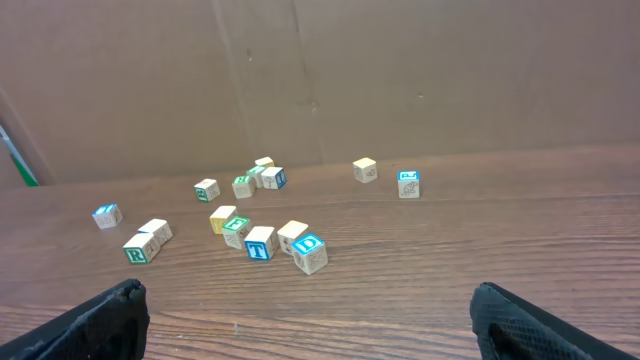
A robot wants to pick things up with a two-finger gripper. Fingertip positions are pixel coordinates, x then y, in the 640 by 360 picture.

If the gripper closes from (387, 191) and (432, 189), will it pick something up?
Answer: Yes

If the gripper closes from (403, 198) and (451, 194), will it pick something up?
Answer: No

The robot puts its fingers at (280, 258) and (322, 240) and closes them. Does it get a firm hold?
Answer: Yes

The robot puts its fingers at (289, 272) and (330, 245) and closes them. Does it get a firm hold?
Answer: Yes

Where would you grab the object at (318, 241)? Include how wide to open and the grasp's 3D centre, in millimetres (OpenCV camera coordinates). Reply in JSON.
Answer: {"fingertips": [[288, 270], [331, 247]], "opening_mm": 60, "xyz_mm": [-8, 96, 386]}

